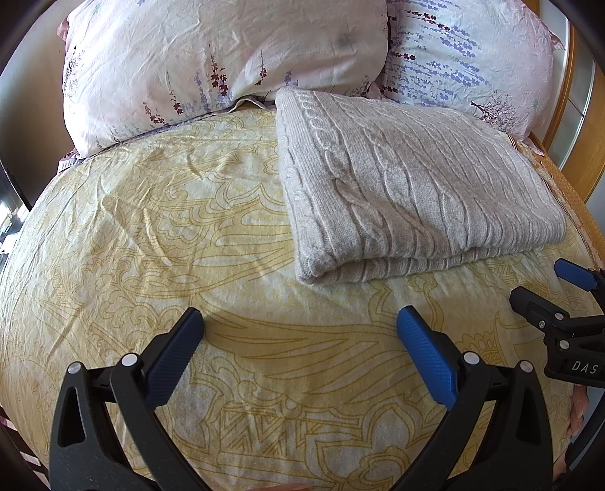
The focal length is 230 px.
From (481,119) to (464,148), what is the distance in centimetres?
27.5

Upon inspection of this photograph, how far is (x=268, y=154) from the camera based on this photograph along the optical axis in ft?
0.645

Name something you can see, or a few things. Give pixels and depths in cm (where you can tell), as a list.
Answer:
- grey cable-knit sweater [412,181]
- yellow patterned bedsheet [151,233]: 14.6 cm

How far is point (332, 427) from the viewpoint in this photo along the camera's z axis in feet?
0.263

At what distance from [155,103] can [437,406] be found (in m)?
0.377

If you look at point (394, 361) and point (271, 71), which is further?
point (271, 71)

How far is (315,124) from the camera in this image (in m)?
0.130

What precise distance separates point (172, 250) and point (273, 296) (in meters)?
0.076

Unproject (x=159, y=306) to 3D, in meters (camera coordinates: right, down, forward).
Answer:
(-0.083, 0.035, 0.115)

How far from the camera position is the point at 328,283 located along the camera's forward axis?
116 mm

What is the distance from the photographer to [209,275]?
12.8 cm

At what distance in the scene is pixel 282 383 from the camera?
9.3 centimetres

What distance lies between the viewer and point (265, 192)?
0.166 m

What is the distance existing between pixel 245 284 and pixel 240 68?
0.244 m

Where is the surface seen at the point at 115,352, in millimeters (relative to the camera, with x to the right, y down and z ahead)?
(-113, 65, 96)

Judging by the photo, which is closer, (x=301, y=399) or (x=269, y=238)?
(x=301, y=399)

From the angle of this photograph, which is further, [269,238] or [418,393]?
[269,238]

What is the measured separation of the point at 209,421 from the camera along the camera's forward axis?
82 mm
